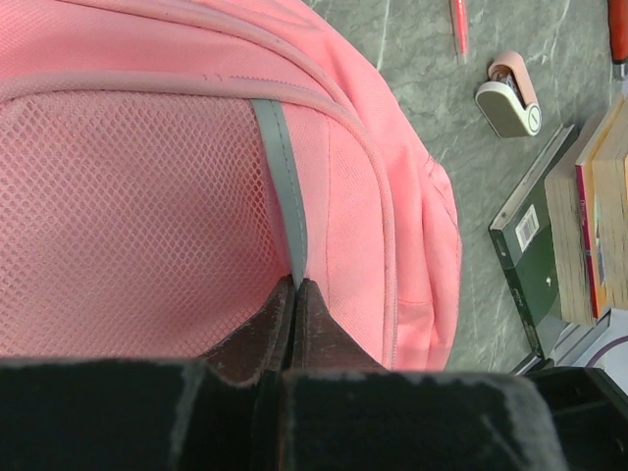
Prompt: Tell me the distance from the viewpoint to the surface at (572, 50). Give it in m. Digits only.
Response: 0.409

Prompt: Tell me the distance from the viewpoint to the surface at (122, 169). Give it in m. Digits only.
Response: 0.111

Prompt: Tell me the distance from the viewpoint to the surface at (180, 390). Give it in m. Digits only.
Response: 0.033

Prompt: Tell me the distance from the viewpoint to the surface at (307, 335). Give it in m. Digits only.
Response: 0.092

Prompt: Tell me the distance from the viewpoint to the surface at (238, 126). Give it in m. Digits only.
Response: 0.128

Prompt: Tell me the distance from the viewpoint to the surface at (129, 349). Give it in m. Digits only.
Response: 0.121

